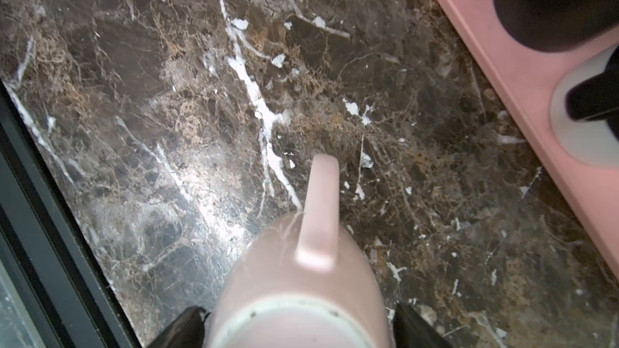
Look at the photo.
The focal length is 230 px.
The approach-axis offset between the TCP and the pink tray at [524, 73] is eleven centimetres.
Centering the tool tip on the pink tray at [524, 73] calls for a sideways translation of sixteen centimetres right.
In tool coordinates, the vertical delta from the gripper's pointing axis to the pink tray at [524, 73] is eight centimetres up.
